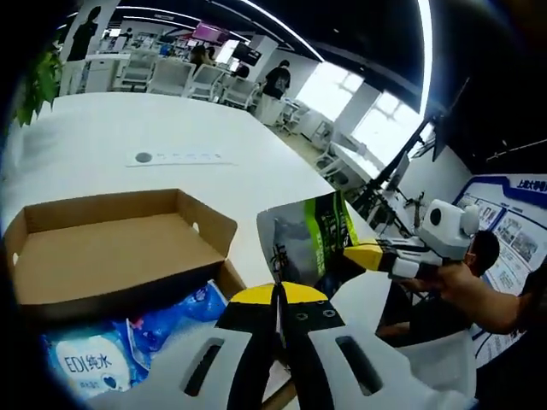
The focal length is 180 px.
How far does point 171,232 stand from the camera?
0.638 feet

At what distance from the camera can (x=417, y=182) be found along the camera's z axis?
3.460 m

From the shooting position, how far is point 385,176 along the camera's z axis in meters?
0.870

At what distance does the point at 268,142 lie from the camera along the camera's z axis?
2.556 feet

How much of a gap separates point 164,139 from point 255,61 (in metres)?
3.776

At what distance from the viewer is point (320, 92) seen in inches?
185.66

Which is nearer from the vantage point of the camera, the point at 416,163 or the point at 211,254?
the point at 211,254

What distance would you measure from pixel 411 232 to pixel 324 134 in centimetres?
464.4

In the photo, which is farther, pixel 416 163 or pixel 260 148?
pixel 416 163

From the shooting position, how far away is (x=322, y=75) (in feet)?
15.028

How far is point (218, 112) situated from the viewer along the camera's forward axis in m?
0.774

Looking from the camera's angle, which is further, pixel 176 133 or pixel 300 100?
pixel 300 100

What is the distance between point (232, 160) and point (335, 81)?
563.2cm

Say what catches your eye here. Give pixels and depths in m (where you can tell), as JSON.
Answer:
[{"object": "white table", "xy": [171, 137], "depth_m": 0.422}, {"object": "open cardboard shoe box", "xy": [111, 256]}, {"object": "paper strip", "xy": [179, 158], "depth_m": 0.380}]

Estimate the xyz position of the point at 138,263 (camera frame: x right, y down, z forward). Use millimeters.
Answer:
(-132, 56, 124)

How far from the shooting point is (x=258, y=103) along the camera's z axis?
333.5 cm

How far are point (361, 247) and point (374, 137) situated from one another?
5016 millimetres

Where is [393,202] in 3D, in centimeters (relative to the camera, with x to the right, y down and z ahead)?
(59.7, -0.3, 81.4)
